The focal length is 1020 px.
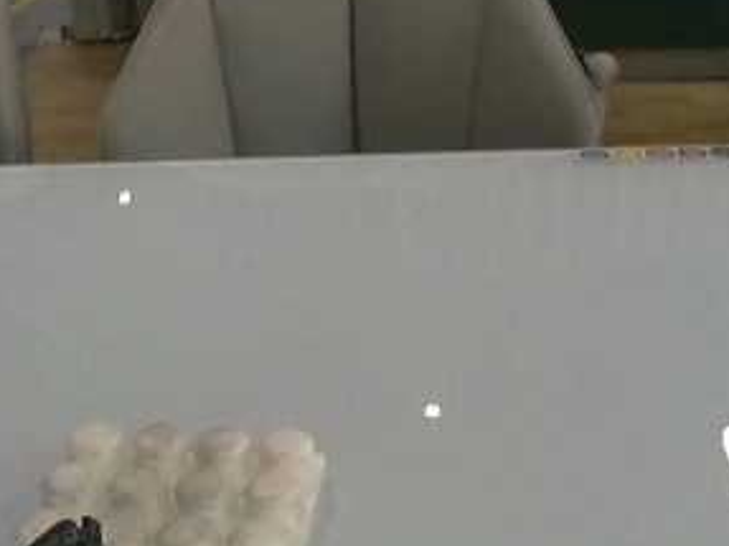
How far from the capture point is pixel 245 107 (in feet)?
3.391

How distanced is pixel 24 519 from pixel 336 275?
288 millimetres

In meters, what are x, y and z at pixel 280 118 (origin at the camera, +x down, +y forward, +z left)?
(-0.157, 1.040, 0.085)

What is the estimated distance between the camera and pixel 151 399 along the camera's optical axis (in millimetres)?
574

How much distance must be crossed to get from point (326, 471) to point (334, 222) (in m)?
0.298

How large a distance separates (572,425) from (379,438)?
105mm

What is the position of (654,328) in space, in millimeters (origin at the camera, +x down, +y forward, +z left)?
(35, 631, -182)

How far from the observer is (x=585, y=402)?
565mm

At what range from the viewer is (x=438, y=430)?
0.546 meters

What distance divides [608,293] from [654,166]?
22.4cm

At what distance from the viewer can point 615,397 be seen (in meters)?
0.569

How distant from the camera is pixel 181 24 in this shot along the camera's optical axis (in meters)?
0.996

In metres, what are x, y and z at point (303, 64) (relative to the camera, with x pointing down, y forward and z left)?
(-0.210, 1.032, 0.061)

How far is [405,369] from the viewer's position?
598 millimetres

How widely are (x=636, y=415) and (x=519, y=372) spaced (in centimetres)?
7.4

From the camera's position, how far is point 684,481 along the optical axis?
0.502 metres

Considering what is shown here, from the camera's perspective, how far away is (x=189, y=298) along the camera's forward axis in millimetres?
684

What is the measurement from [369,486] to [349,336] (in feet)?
0.483
